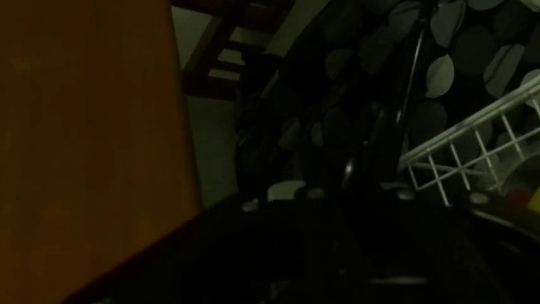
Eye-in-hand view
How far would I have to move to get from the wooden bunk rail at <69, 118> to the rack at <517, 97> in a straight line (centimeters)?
34.5 centimeters.
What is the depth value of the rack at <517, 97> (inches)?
15.0 inches.
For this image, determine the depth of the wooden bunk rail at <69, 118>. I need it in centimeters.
16.8 centimeters.
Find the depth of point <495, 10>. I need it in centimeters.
76.7 centimeters.
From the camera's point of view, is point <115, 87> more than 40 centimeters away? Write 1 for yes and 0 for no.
0
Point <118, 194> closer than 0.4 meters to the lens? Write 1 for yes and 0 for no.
1
